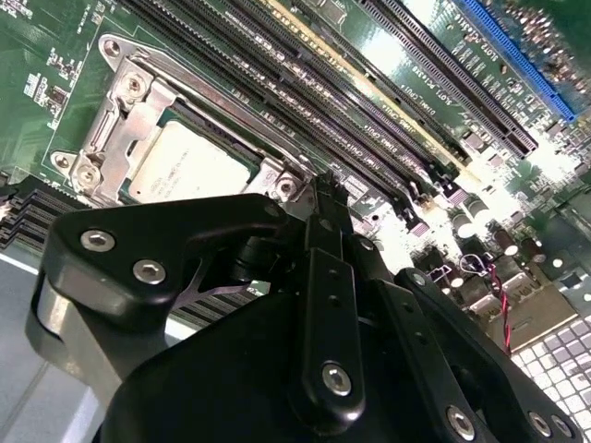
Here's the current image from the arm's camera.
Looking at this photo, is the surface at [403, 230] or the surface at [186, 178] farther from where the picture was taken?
The surface at [403, 230].
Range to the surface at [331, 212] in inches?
5.3 inches.
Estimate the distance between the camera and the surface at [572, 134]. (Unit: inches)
5.8 inches.
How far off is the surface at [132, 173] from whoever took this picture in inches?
6.0 inches.
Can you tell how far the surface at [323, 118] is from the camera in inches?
5.5 inches.
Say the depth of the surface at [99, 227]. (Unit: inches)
3.0 inches.
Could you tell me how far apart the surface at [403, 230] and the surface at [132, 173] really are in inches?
4.9 inches.
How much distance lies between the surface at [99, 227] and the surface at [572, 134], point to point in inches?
6.9 inches.
